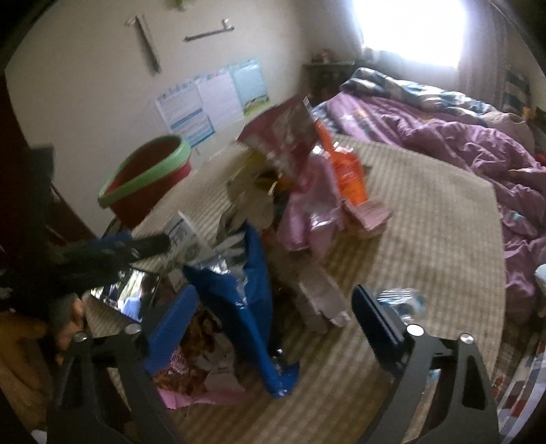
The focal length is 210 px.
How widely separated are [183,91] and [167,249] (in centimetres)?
172.0

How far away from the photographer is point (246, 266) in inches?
5.21

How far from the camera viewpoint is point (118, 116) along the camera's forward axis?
101.2 centimetres

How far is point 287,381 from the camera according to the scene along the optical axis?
114 mm

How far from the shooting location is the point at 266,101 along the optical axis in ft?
6.444

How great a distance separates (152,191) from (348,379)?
0.389 meters

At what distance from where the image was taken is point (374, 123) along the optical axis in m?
0.963

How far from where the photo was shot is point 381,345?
0.069m

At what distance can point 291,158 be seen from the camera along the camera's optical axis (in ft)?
0.558

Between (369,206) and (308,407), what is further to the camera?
(369,206)

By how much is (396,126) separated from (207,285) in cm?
118.5

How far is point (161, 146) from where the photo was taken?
0.451 m

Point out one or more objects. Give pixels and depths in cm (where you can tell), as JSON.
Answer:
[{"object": "small clear wrapper", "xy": [399, 301]}, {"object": "blue foil bag", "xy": [246, 290], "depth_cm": 12.1}, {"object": "purple quilt", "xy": [461, 143]}]

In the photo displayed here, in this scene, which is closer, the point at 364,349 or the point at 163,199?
the point at 364,349

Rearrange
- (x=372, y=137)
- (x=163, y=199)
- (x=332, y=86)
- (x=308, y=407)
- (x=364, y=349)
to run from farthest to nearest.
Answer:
(x=332, y=86), (x=372, y=137), (x=163, y=199), (x=364, y=349), (x=308, y=407)

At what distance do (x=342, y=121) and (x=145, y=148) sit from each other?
41.68 inches

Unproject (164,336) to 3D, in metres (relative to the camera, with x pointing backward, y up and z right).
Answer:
(-0.071, -0.044, -0.046)

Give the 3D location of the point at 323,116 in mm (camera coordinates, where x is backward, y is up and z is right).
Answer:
(-1232, 765, 333)
